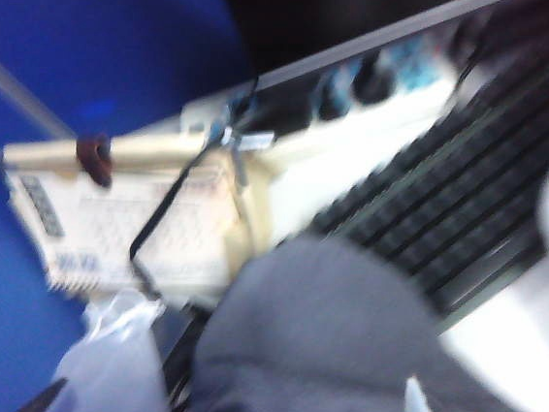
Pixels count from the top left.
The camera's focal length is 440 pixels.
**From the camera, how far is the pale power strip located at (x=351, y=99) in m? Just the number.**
0.424

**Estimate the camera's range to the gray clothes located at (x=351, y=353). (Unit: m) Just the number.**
0.255

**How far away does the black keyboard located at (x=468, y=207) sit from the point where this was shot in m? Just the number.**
0.343

